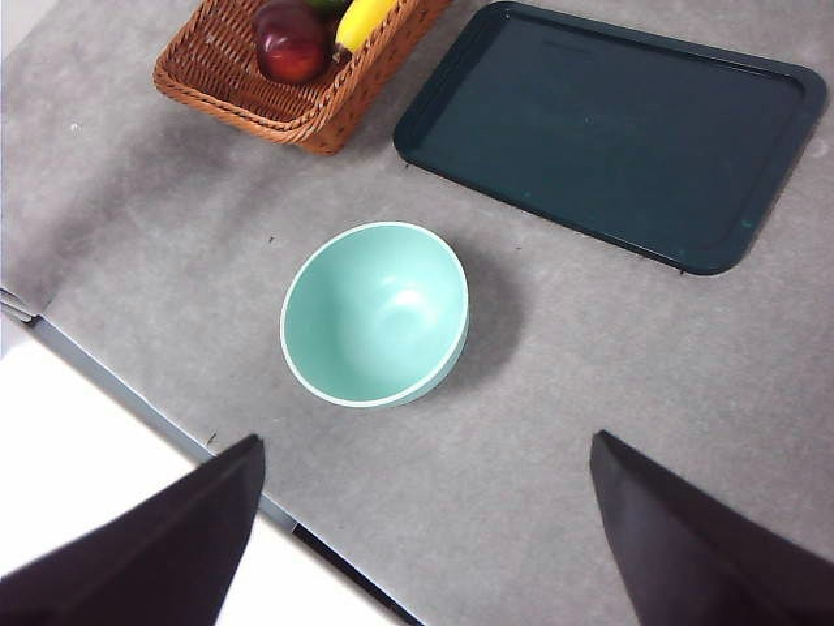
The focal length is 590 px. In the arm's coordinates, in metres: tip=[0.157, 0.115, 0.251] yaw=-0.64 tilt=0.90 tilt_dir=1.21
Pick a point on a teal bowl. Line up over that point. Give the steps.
Teal bowl: pixel (375, 314)
Going straight down, the gripper lands at: (562, 555)
Gap right in the image ≈ -0.106 m
Gap up in the image ≈ 0.149 m
Image right, in the arm's axes = (cos(yaw), sin(yaw)) = (cos(-0.64), sin(-0.64)) = (0.802, -0.597)
Image up, in the arm's axes = (-sin(yaw), cos(yaw)) = (0.597, 0.802)
Move = gap right × image right + gap up × image up = -0.106 × (0.802, -0.597) + 0.149 × (0.597, 0.802) = (0.004, 0.183) m
Target = tip + move = (0.157, 0.115) + (0.004, 0.183) = (0.161, 0.298) m
Distance to move = √(0.004² + 0.183²) = 0.183 m
Lined up to begin with (within 0.02 m)? 0.183 ≥ 0.02, so no
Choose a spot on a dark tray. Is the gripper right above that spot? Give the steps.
Dark tray: pixel (613, 131)
Going straight down, the gripper lands at: (562, 555)
Gap right in the image ≈ 0.062 m
Gap up in the image ≈ 0.272 m
Image right, in the arm's axes = (cos(yaw), sin(yaw)) = (cos(-0.64), sin(-0.64)) = (0.802, -0.597)
Image up, in the arm's axes = (-sin(yaw), cos(yaw)) = (0.597, 0.802)
Move = gap right × image right + gap up × image up = 0.062 × (0.802, -0.597) + 0.272 × (0.597, 0.802) = (0.212, 0.181) m
Target = tip + move = (0.157, 0.115) + (0.212, 0.181) = (0.369, 0.296) m
Distance to move = √(0.212² + 0.181²) = 0.279 m
Lined up (within 0.02 m)? 0.279 ≥ 0.02, so no
